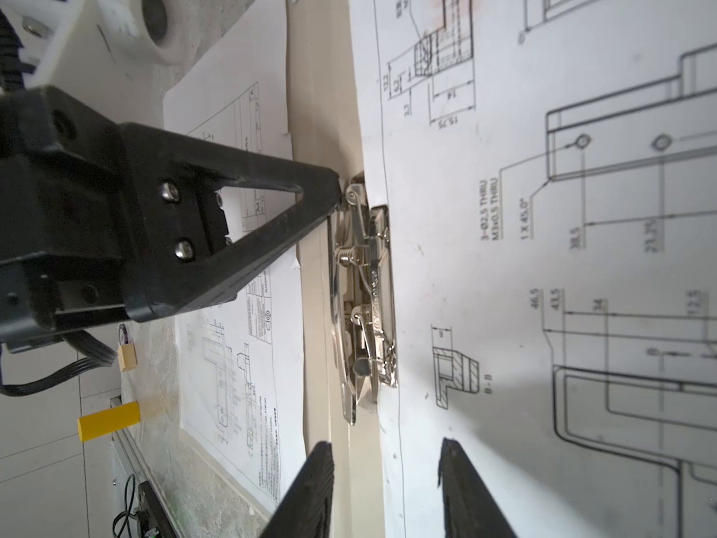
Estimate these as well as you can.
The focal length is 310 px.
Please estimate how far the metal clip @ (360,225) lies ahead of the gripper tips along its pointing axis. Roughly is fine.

7 cm along the approach axis.

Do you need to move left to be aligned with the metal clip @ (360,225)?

Yes.

